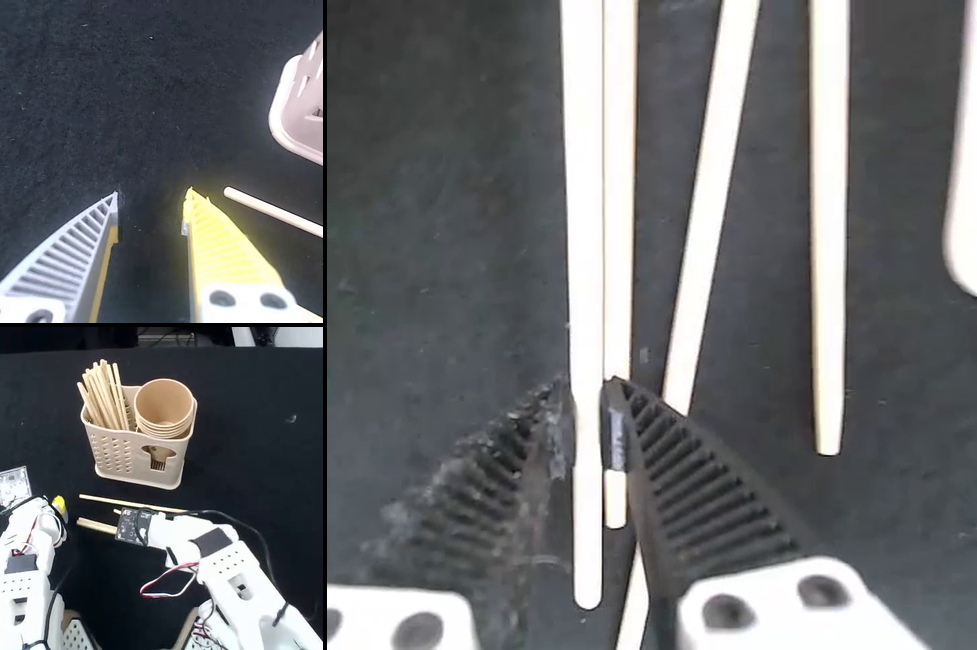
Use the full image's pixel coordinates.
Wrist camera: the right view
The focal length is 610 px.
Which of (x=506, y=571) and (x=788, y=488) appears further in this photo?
(x=788, y=488)

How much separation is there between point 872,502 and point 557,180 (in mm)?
129

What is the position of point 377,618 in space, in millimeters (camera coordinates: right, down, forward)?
(-31, 34, 70)

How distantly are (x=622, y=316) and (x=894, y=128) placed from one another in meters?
0.079

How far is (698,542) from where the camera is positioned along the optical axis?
0.088m

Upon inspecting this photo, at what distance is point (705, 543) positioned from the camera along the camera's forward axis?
0.088 meters

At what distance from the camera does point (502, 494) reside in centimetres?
9.4

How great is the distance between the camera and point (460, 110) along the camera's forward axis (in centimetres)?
12.2

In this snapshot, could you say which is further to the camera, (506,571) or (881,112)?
(881,112)

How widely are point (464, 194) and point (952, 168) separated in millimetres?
117

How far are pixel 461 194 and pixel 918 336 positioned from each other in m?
0.122

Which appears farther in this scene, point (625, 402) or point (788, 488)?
point (788, 488)

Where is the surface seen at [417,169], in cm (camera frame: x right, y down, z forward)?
(-4.8, -3.1, 12.3)

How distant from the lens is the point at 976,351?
17.4cm

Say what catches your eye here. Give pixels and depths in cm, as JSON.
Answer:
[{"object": "chopstick", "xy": [582, 203], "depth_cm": 12.0}]

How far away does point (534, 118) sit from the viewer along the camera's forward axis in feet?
0.414

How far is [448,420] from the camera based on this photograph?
0.458 feet

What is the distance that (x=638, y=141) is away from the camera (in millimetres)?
133
